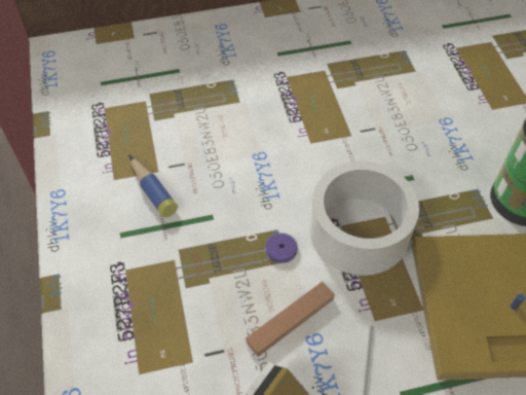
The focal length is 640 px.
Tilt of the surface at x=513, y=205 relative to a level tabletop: 90 degrees
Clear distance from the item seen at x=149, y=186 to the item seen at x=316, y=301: 0.148 m
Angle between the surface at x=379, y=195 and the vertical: 0 degrees
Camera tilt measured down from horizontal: 55 degrees
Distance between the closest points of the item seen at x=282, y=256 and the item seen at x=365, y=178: 0.015 m
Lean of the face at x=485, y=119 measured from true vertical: 90 degrees
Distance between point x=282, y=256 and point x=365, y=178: 0.110 m
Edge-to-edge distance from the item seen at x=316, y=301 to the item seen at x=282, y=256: 0.037 m
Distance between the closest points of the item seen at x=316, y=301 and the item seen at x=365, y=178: 0.024 m
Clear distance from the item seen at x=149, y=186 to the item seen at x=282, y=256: 0.094 m
